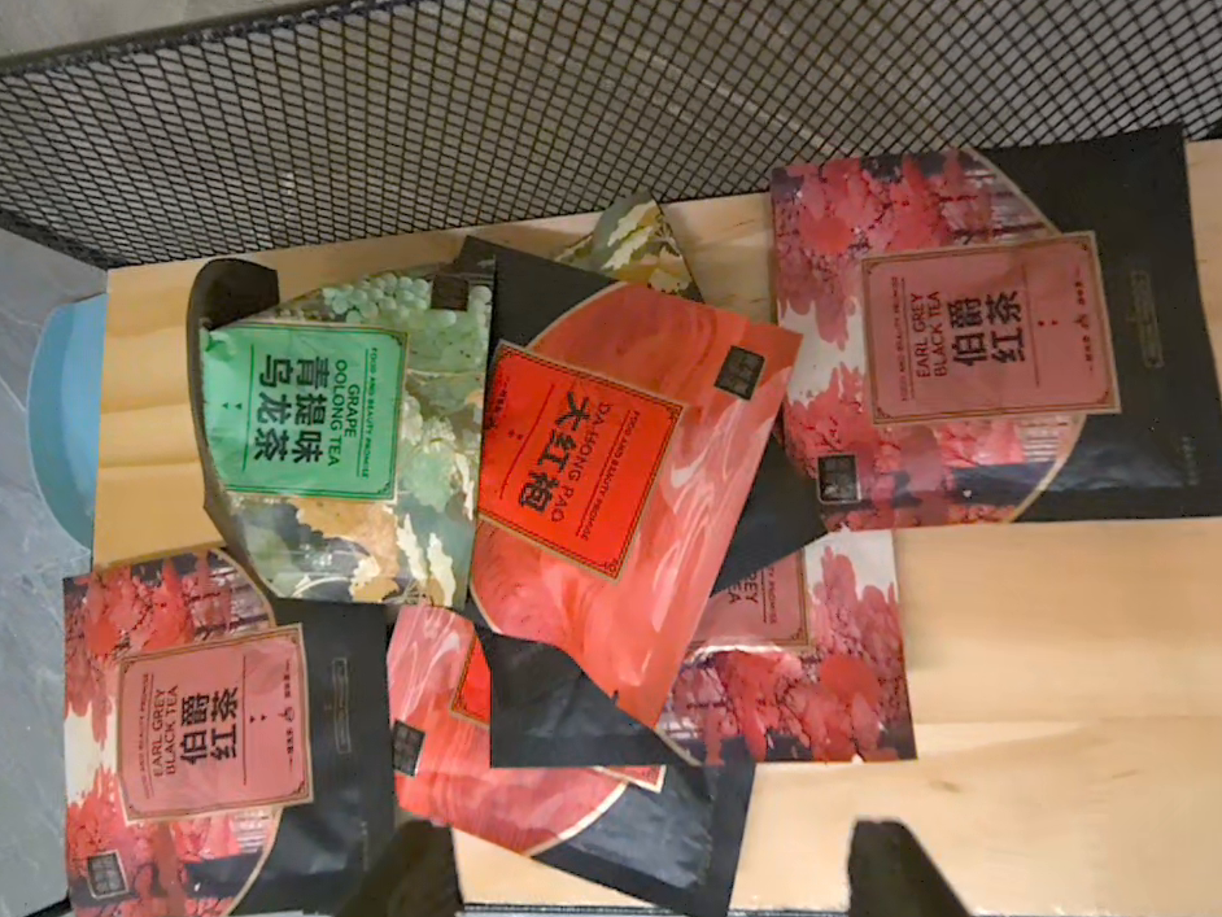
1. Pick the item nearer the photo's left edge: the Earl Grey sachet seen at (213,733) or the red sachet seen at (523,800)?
the Earl Grey sachet
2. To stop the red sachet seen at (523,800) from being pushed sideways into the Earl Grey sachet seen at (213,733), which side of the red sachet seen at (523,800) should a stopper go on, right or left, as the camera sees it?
left
